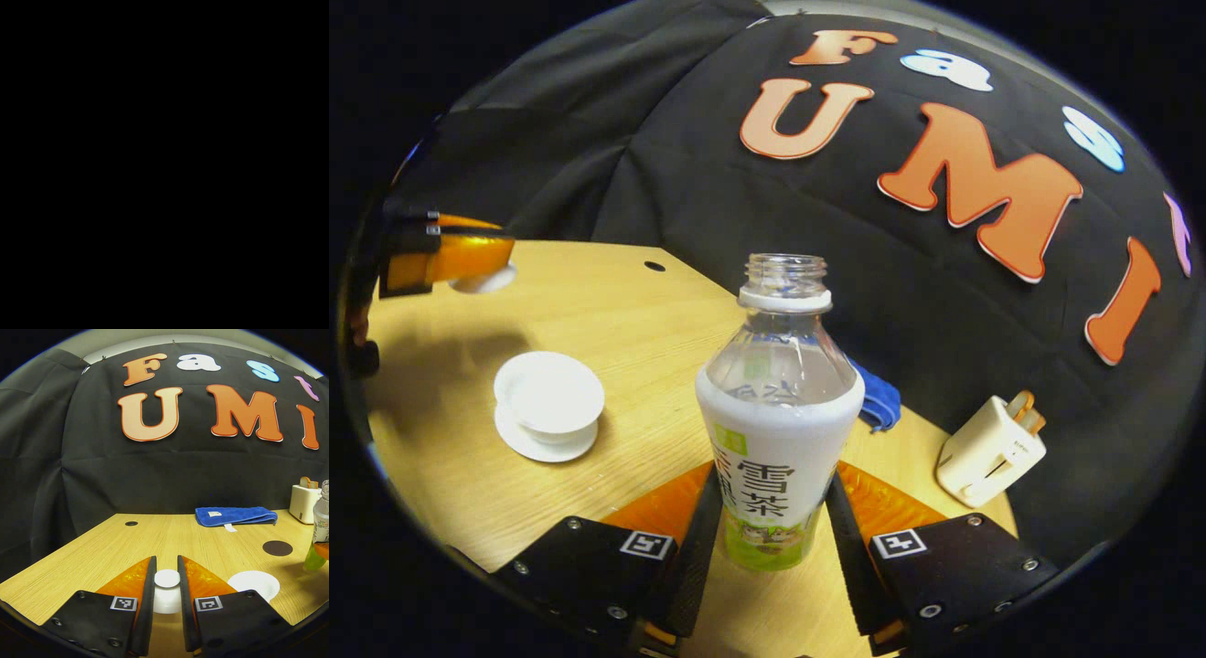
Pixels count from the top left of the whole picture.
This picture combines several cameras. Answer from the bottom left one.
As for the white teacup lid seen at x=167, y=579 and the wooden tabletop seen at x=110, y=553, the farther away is the wooden tabletop.
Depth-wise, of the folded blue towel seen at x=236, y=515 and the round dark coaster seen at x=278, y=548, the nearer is the round dark coaster.
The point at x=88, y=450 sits 0.645 metres from the camera.
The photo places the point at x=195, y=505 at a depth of 0.693 metres.
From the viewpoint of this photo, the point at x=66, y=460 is 0.612 metres away.
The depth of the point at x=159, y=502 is 0.723 metres.
